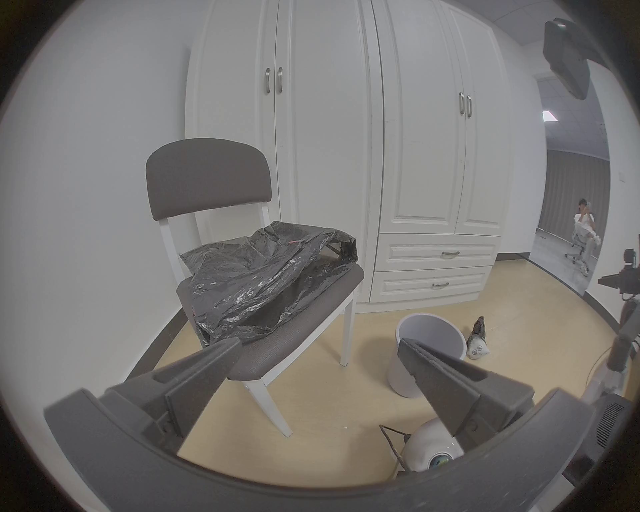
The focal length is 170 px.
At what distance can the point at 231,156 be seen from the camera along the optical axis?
1.454ft

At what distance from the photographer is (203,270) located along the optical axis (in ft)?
0.830

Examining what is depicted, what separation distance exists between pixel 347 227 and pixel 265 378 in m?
0.588

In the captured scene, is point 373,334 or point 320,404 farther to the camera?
point 373,334

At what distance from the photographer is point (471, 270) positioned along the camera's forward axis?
0.774m

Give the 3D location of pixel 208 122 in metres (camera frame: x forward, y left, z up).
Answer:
(0.501, 0.439, 0.531)

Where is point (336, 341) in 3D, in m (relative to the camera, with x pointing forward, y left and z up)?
(0.730, -0.076, -0.382)

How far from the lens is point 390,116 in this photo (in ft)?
1.655

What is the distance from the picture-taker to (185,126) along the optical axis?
494mm

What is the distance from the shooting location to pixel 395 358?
483 millimetres

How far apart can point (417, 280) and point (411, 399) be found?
543 millimetres

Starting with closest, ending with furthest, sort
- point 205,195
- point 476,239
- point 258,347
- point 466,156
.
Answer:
point 258,347 → point 205,195 → point 466,156 → point 476,239

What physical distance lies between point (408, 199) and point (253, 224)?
2.099 feet

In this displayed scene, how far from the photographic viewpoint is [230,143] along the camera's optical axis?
0.433 m

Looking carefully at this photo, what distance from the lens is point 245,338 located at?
0.200 meters

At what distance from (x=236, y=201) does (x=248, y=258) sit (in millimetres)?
254

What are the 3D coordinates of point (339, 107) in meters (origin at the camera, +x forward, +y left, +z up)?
(0.498, -0.074, 0.535)

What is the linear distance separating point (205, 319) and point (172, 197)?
14.13 inches

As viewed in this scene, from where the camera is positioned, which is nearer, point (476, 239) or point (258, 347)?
point (258, 347)

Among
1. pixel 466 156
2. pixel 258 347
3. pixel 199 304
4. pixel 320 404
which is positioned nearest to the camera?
pixel 199 304

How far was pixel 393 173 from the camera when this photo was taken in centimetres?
59.7

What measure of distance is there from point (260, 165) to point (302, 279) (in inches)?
17.19

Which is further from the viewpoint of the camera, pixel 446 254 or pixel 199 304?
pixel 446 254
